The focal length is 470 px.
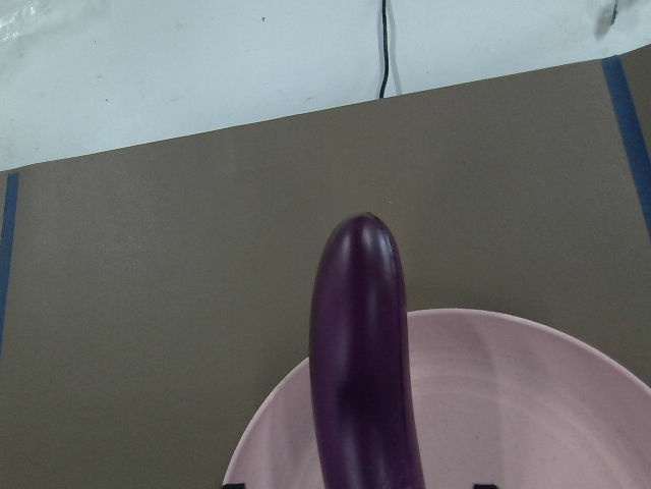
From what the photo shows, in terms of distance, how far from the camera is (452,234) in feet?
0.863

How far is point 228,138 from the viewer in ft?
1.019

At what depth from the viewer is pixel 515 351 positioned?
223 mm

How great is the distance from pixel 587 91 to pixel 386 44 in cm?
21.8

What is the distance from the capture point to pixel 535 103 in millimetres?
272

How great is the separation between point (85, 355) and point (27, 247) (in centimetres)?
9.2

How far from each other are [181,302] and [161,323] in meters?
0.018

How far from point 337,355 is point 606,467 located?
13.8 centimetres

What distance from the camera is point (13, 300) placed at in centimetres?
31.5

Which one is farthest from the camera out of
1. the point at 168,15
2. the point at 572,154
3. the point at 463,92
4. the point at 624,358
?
the point at 168,15

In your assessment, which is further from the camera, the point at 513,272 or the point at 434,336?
the point at 513,272

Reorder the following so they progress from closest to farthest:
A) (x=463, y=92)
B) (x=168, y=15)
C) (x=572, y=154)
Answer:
(x=572, y=154) → (x=463, y=92) → (x=168, y=15)

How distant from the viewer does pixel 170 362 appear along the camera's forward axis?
0.919 ft

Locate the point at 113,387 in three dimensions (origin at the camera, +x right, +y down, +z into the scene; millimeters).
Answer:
(-128, 84, 284)

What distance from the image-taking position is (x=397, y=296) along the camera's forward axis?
0.611 ft

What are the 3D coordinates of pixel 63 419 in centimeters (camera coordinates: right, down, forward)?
(-15.9, 10.4, 28.6)

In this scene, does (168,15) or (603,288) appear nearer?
(603,288)

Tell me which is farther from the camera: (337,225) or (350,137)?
(350,137)

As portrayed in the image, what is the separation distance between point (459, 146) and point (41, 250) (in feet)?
0.921

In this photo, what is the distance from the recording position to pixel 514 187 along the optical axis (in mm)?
262

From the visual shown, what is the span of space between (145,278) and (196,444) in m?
0.105

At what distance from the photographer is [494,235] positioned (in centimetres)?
25.8

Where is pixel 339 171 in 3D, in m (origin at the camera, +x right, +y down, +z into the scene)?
(0.008, -0.046, 0.287)
